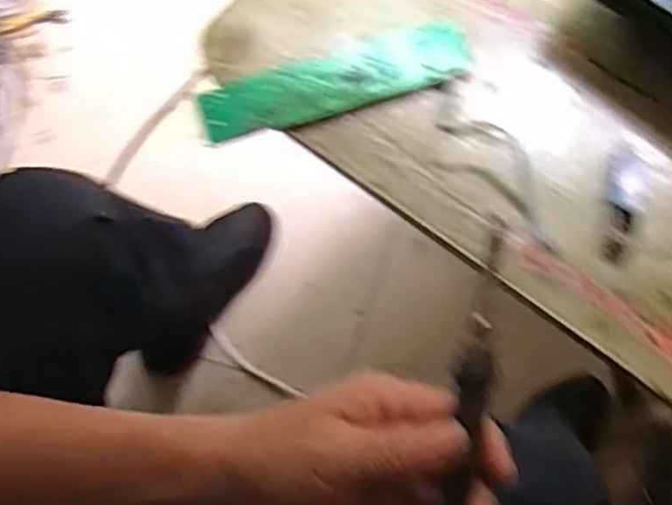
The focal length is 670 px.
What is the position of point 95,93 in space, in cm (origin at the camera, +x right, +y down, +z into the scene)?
(-37.2, -25.1, 110.4)

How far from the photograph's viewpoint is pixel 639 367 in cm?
43.0

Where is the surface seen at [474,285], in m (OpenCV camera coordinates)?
(0.198, 0.046, 0.927)

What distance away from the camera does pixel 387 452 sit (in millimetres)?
315

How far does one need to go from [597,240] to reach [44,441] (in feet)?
1.182

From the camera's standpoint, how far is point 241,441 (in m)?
0.343

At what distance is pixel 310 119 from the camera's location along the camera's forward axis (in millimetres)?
502

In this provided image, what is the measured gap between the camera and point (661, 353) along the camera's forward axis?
43.0cm

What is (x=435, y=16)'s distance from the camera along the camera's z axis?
20.63 inches

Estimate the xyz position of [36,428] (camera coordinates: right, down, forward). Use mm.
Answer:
(-153, 92, 370)

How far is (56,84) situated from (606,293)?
0.934m

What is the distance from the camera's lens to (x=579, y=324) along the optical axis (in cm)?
44.2

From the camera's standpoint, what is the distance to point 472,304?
3.050 feet

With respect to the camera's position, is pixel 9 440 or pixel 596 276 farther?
pixel 596 276

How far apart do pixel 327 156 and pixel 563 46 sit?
209 mm

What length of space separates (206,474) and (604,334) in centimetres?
26.9

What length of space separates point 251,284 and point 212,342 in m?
0.097

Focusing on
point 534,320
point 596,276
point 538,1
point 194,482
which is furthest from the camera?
point 534,320

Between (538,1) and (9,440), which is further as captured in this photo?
(538,1)

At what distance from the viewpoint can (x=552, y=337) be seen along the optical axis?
35.62 inches

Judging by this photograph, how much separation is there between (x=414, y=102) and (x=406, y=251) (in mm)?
466

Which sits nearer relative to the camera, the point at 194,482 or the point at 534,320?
the point at 194,482

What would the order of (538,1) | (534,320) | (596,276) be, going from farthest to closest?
(534,320) → (538,1) → (596,276)
